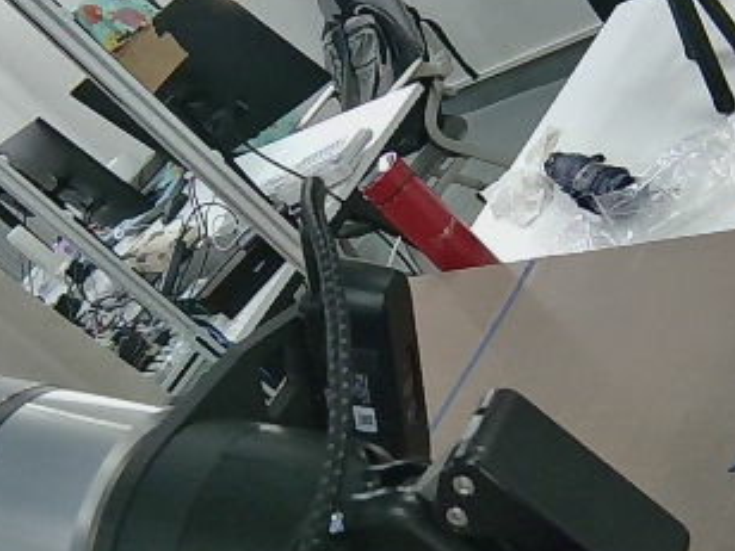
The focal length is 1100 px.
The z-distance from the camera to point 394,499 is 0.8 ft.
Of point 418,518 and point 569,339, the camera is farther from point 569,339.
Point 609,27 has a depth from the camera of 5.7 ft.
As far as I can tell, point 600,108 is 5.1 ft from the camera.
In this image, the depth of point 278,67 is roughly 7.3 ft.
Point 25,5 appears at a camera distance of 4.2 ft.
Measured in 3D, the distance from point 418,518 to point 278,67 is 6.7 ft.
